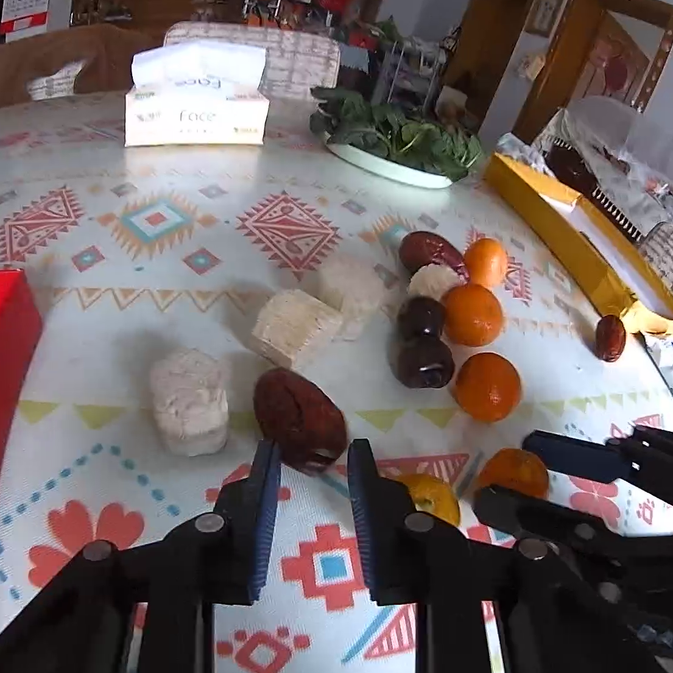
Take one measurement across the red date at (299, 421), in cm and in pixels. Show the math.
Real size: about 4.2 cm
Endpoints: (258, 378), (335, 460)
Apparent size = sqrt((335 - 258)^2 + (460 - 378)^2) = 112 px
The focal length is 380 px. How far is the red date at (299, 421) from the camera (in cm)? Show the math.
Distance from the camera = focal length * real size / apparent size = 380 * 4.2 / 112 = 14.2 cm
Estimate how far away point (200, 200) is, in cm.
24.8
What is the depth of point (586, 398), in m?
0.211
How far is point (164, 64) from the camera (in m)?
0.257
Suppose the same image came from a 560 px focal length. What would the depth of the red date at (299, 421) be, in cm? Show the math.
Distance from the camera = focal length * real size / apparent size = 560 * 4.2 / 112 = 21.0 cm
